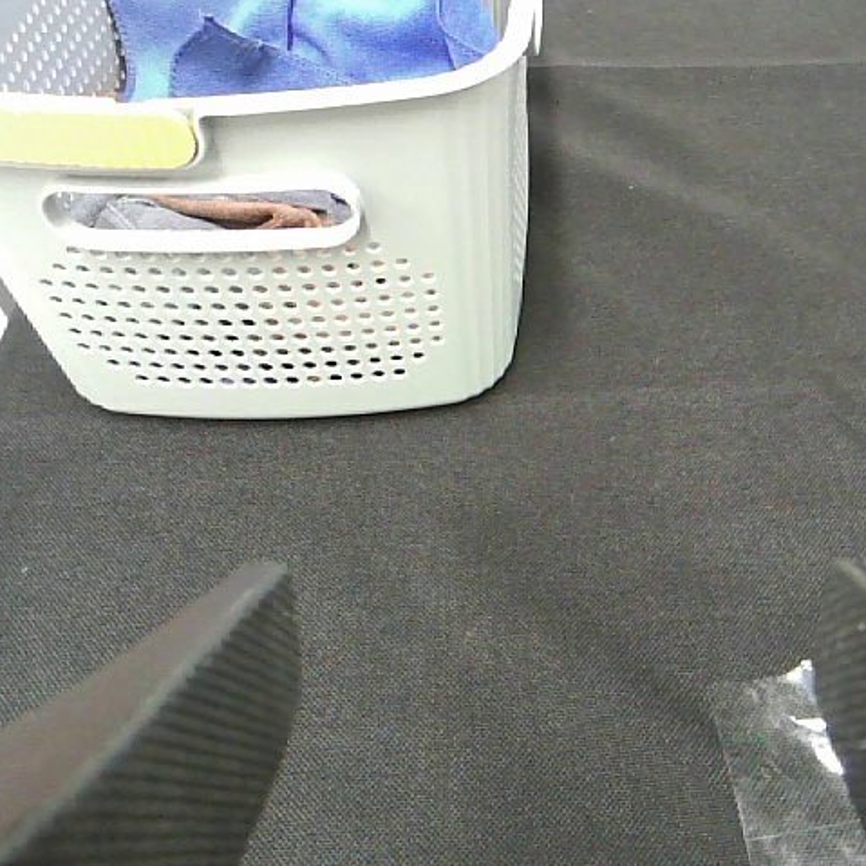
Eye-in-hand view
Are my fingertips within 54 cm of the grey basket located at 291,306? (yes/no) Yes.
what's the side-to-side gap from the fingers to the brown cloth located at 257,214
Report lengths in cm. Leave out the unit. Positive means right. -13.8
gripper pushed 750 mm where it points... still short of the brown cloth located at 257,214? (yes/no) No.
